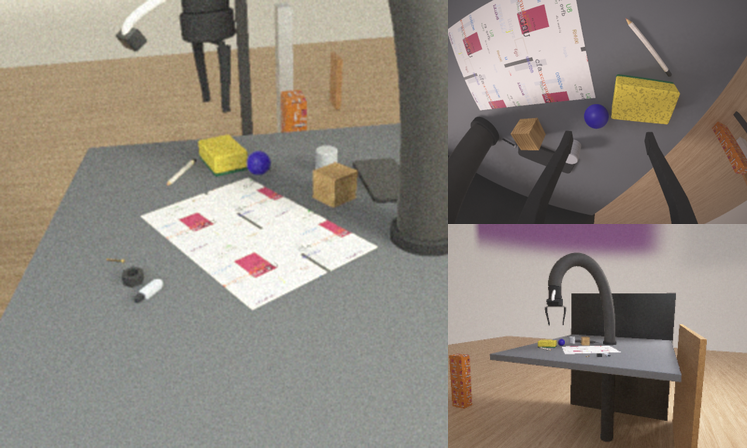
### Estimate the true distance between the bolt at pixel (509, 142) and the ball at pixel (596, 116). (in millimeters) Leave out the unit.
272

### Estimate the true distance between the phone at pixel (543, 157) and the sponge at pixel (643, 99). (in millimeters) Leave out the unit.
299

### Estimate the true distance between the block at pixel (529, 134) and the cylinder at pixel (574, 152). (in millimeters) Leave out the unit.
99

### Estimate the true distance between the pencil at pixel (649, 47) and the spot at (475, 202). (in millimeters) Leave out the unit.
818

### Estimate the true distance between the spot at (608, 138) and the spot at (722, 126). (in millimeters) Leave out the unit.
1205

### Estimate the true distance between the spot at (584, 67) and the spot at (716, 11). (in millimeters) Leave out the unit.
231

